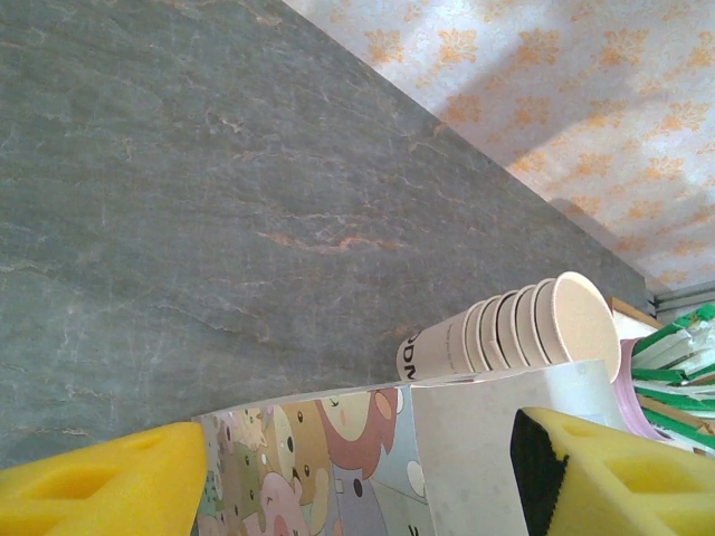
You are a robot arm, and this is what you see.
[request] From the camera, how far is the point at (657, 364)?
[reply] 41.5 centimetres.
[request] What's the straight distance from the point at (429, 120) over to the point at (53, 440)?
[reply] 57.3 centimetres.
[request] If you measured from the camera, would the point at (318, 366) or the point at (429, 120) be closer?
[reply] The point at (318, 366).
